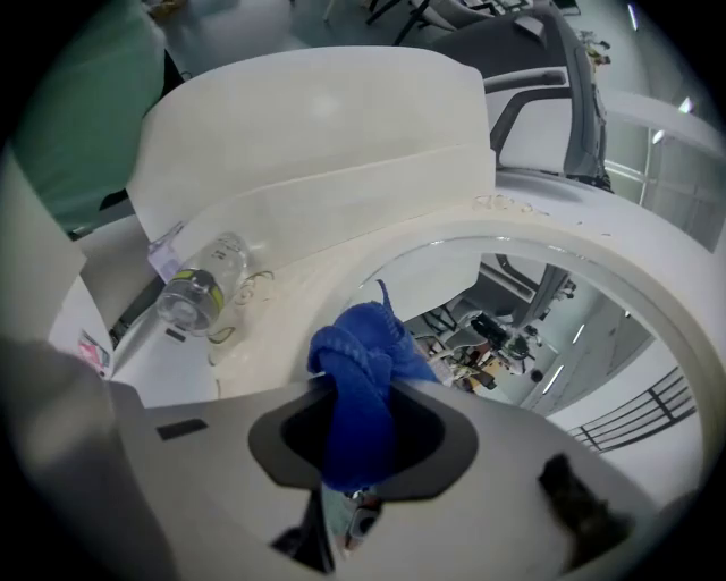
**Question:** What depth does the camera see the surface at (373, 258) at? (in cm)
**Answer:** 22.7

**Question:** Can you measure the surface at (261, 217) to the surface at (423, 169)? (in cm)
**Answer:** 32.3

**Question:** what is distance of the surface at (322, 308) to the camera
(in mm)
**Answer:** 159

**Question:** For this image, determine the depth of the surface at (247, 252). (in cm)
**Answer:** 24.4

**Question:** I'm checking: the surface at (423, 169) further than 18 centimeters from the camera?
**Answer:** yes

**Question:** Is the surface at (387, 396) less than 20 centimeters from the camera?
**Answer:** yes

